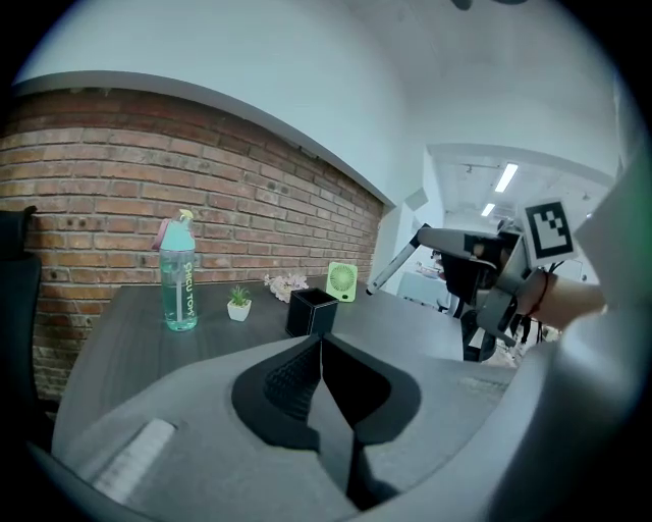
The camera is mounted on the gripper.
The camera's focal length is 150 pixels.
Q1. Checking: how far is point (231,237) from my camera right now? A rough figure will do.
A1. about 57 centimetres

Q2. What's the as-the-crow-flies distance from point (306,198) to point (231,237)? A rough figure will do.
A2. about 42 centimetres

Q3. Is point (256,223) at a shallower depth than point (430,156)? (Y/N)
A3. Y

Q4. Compute the depth of point (386,307) in camera coordinates. A rough figure will do.
A4. about 66 centimetres

Q5. What's the 3D distance point (430,156) to point (256,223)? A rough figure will do.
A5. about 185 centimetres

Q6. Pick the farther one: point (306,198) or point (256,166).
A6. point (306,198)

